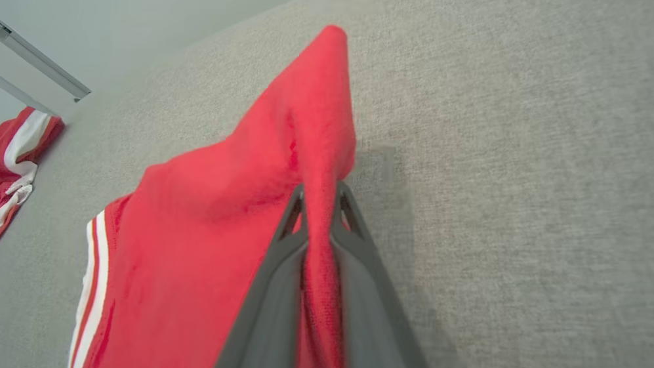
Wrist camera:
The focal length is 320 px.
The spot at pixel x=300, y=252 — depth? Answer in a sentence. The z-distance from the camera to the spot at pixel x=300, y=252 is 7.8 cm.
When you look at this picture and think about how far things are from the camera, which would you say is nearer, the spot at pixel x=54, y=277 or the spot at pixel x=6, y=281? Answer in a sentence. In the comparison between the spot at pixel x=54, y=277 and the spot at pixel x=6, y=281, the closer to the camera is the spot at pixel x=54, y=277.
Is the spot at pixel x=181, y=27 further away from the camera than the spot at pixel x=528, y=349? True or false? true
Quick one: depth of the spot at pixel x=462, y=281? Answer in a sentence. Looking through the camera, the spot at pixel x=462, y=281 is about 13.7 cm away.
If I'm looking through this camera, how far away is the spot at pixel x=583, y=88? Answer in a sentence. The estimated depth of the spot at pixel x=583, y=88 from the camera is 15.1 cm.
What's the length of the vector from the spot at pixel x=583, y=88 to the spot at pixel x=300, y=252? Answer in a sentence. The straight-line distance between the spot at pixel x=583, y=88 and the spot at pixel x=300, y=252 is 15.7 cm.
How far from the spot at pixel x=54, y=277 is the spot at pixel x=181, y=27? Answer in a sentence. The actual distance between the spot at pixel x=181, y=27 and the spot at pixel x=54, y=277 is close to 66.3 cm.
